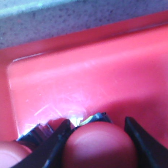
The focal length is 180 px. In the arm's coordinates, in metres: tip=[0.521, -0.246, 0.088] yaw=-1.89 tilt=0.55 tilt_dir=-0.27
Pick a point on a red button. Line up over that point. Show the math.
Red button: pixel (100, 149)
Where the gripper would land: (101, 132)
Error right in the image ≈ 0.001 m
Error up in the image ≈ -0.005 m
Image right, in the arm's axes = (cos(yaw), sin(yaw)) = (cos(-1.89), sin(-1.89)) = (-0.314, -0.949)
Image up, in the arm's axes = (-sin(yaw), cos(yaw)) = (0.949, -0.314)
Move = error right × image right + error up × image up = 0.001 × (-0.314, -0.949) + (-0.005) × (0.949, -0.314) = (-0.005, 0.001) m
Target = tip + move = (0.521, -0.246) + (-0.005, 0.001) = (0.516, -0.245) m
Length of the move = √((-0.005)² + 0.001²) = 0.005 m
Lined up to begin with (within 0.02 m)? 0.005 < 0.02, so yes
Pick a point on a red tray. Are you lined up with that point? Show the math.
Red tray: pixel (127, 69)
Where the gripper would land: (101, 132)
Error right in the image ≈ 0.026 m
Error up in the image ≈ 0.056 m
Image right, in the arm's axes = (cos(yaw), sin(yaw)) = (cos(-1.89), sin(-1.89)) = (-0.314, -0.949)
Image up, in the arm's axes = (-sin(yaw), cos(yaw)) = (0.949, -0.314)
Move = error right × image right + error up × image up = 0.026 × (-0.314, -0.949) + 0.056 × (0.949, -0.314) = (0.045, -0.042) m
Target = tip + move = (0.521, -0.246) + (0.045, -0.042) = (0.566, -0.288) m
Length of the move = √(0.045² + (-0.042)²) = 0.062 m
Lined up (within 0.02 m)? 0.062 ≥ 0.02, so no
